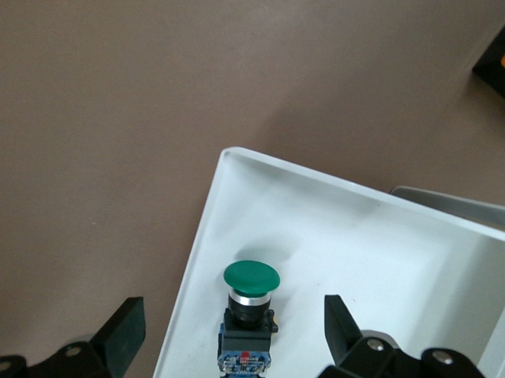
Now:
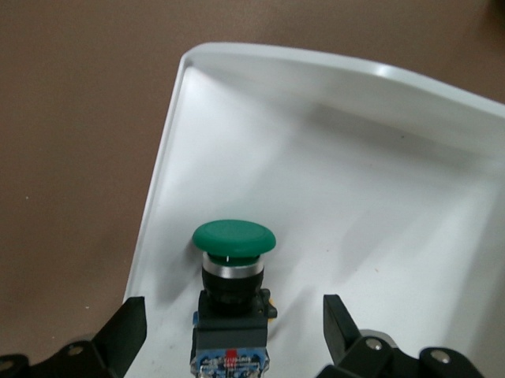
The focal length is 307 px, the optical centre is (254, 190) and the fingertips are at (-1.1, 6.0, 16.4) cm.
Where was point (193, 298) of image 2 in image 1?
[220, 313]
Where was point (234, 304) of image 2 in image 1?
[249, 322]
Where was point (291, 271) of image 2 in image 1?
[290, 297]
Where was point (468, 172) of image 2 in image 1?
[429, 231]
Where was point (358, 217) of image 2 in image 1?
[343, 262]
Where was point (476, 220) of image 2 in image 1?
[433, 266]
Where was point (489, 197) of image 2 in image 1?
[445, 249]
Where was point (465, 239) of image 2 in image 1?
[424, 280]
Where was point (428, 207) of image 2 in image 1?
[398, 255]
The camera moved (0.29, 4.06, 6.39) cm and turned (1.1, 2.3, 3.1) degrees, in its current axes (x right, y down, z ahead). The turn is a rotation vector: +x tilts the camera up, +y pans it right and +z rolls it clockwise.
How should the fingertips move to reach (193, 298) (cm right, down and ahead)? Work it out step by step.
Match in image 1: (220, 313)
Lens distortion: small
Without the rotation = (220, 313) rotated by (-1.1, -2.3, -3.1) degrees = (214, 323)
Disparity in y = 323 - 298 = 25 px
Pixels from centre = 323 - 190 = 133 px
Depth = (focal length * move down - pixels from centre * move ahead) / disparity = (307 * 4.06 - 133 * 6.39) / 25 = (1246.42 - 849.87) / 25 = 396.55 / 25 = 15.9 cm
Right of the camera = (x - centre x) * depth / focal length = (193 - 254) * 15.9 / 307 = -3.2 cm
Down from the camera = (y - centre y) * depth / focal length = (298 - 190) * 15.9 / 307 = 5.6 cm
Offset = (right, down, depth) - fingertips = (-3.2, 5.6, 15.9) - (-1.1, 6.0, 16.4) = (-2.1, -0.4, -0.5) cm
Between the fingers? maybe
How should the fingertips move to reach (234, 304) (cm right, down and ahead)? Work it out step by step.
Match in image 1: (249, 322)
Lens distortion: small
Without the rotation = (249, 322) rotated by (-1.1, -2.3, -3.1) degrees = (244, 330)
Disparity in y = 330 - 304 = 26 px
Pixels from centre = 330 - 190 = 140 px
Depth = (focal length * move down - pixels from centre * move ahead) / disparity = (307 * 4.06 - 140 * 6.39) / 26 = (1246.42 - 894.6) / 26 = 351.82 / 26 = 13.5 cm
Right of the camera = (x - centre x) * depth / focal length = (234 - 254) * 13.5 / 307 = -0.9 cm
Down from the camera = (y - centre y) * depth / focal length = (304 - 190) * 13.5 / 307 = 5.0 cm
Offset = (right, down, depth) - fingertips = (-0.9, 5.0, 13.5) - (-1.1, 6.0, 16.4) = (0.2, -1.0, -2.9) cm
Between the fingers? maybe
